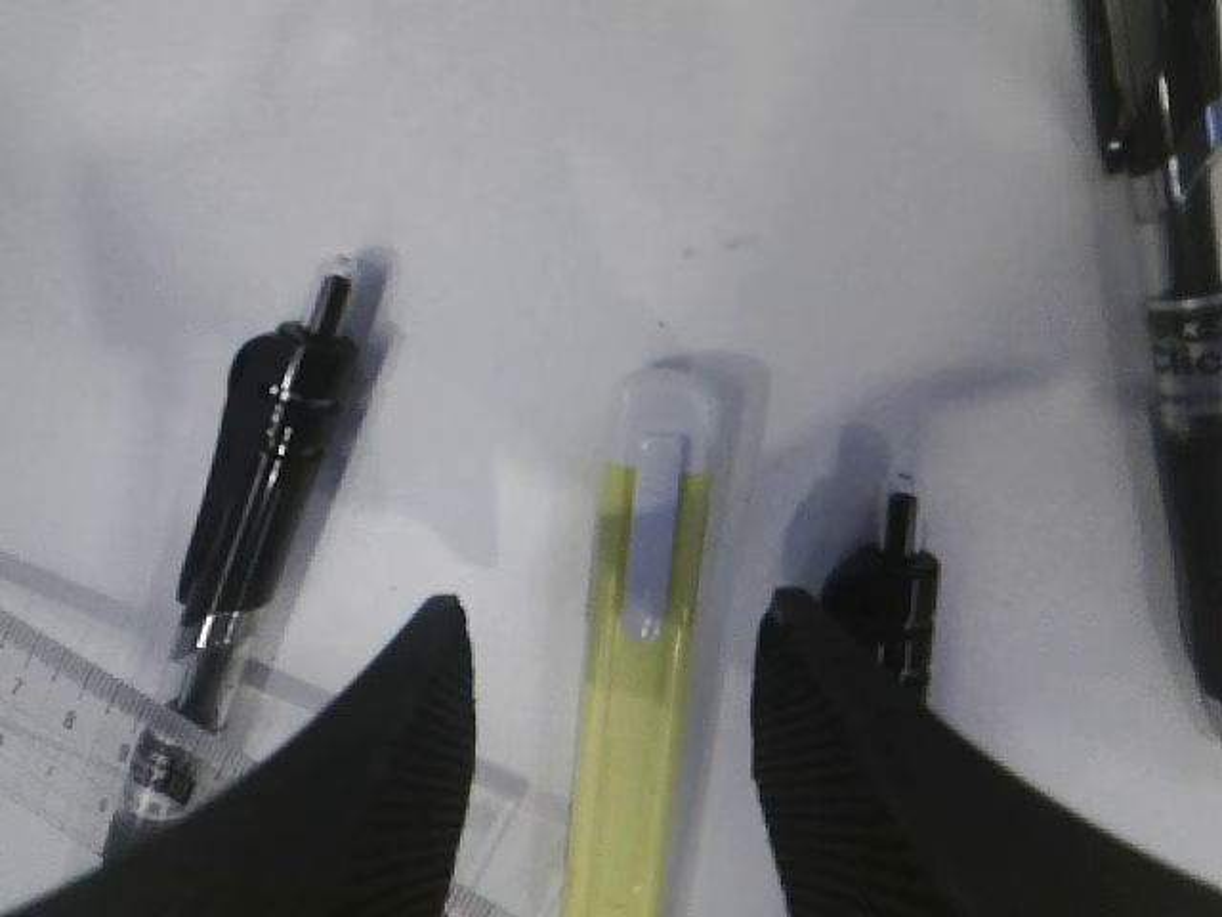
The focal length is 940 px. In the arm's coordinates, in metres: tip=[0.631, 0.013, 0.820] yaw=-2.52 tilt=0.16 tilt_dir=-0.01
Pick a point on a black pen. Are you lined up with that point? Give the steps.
Black pen: at (1152, 48)
Where the gripper would land: (613, 584)
Offset right in the picture ~ 0.063 m
Offset up in the picture ~ 0.069 m
Picture right, in the arm's axes = (cos(yaw), sin(yaw)) = (cos(-2.52), sin(-2.52)) = (-0.813, -0.582)
Picture up, in the arm's axes = (-sin(yaw), cos(yaw)) = (0.582, -0.813)
Move = offset right * picture right + offset up * picture up = 0.063 * (-0.813, -0.582) + 0.069 * (0.582, -0.813) = (-0.011, -0.093) m
Target = tip + move = (0.631, 0.013) + (-0.011, -0.093) = (0.620, -0.080) m
Distance to move = sqrt((-0.011)**2 + (-0.093)**2) = 0.094 m
Lined up (within 0.02 m)? 0.094 >= 0.02, so no
